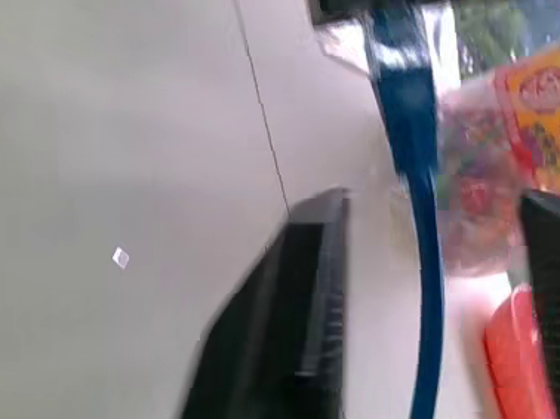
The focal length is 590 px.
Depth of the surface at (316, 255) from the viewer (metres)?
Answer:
0.076 m
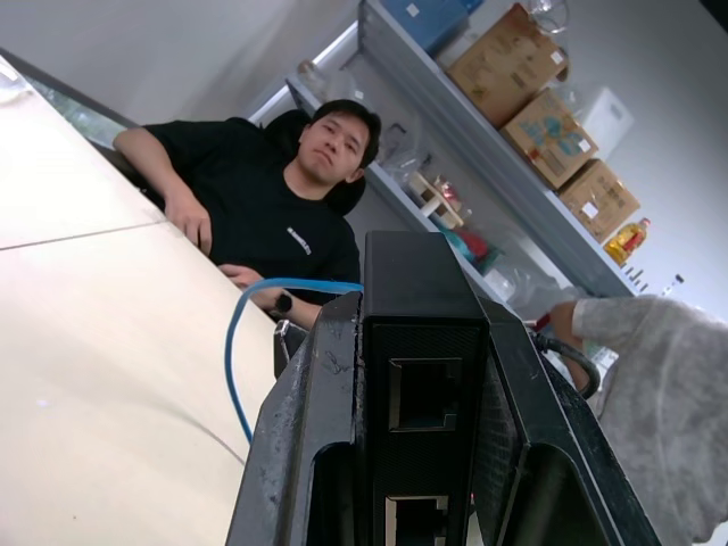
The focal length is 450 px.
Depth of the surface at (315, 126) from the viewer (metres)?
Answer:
1.041 m
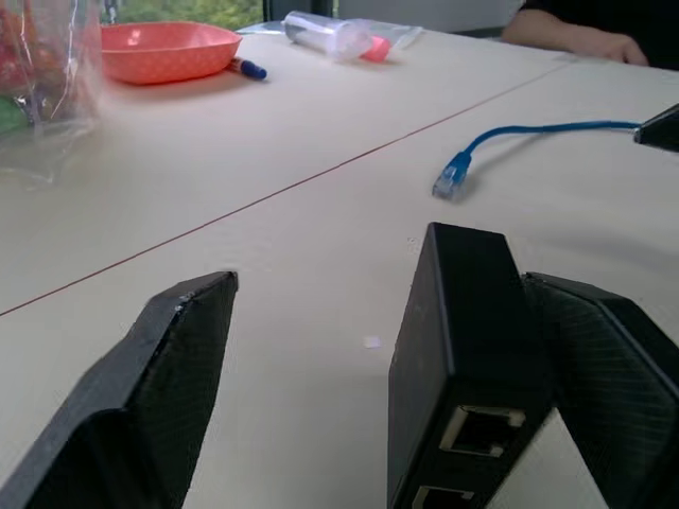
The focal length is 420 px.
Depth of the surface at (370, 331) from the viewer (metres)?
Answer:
0.164 m
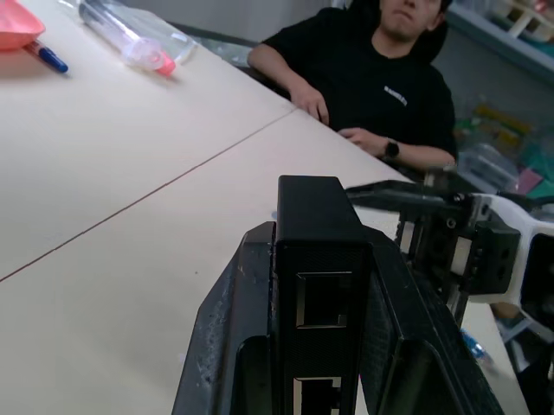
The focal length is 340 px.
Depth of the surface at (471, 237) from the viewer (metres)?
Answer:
0.161 m
